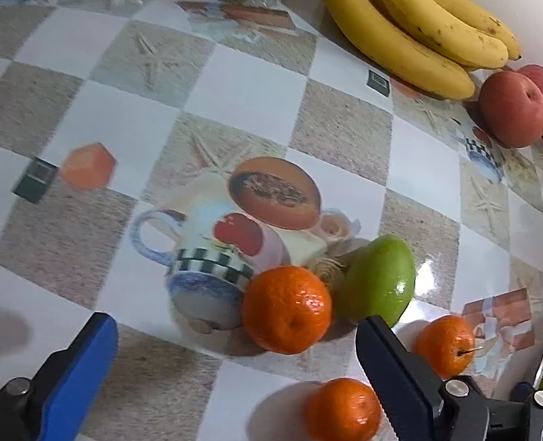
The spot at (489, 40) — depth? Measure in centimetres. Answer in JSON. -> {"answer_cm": 21.9}
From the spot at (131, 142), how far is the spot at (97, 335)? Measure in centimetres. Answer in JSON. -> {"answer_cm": 11.7}
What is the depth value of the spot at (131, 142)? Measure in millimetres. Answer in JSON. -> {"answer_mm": 175}
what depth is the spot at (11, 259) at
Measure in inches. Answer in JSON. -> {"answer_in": 5.4}
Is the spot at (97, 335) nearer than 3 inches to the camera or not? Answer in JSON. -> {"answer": false}
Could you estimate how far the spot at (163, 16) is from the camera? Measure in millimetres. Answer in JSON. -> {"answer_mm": 210}
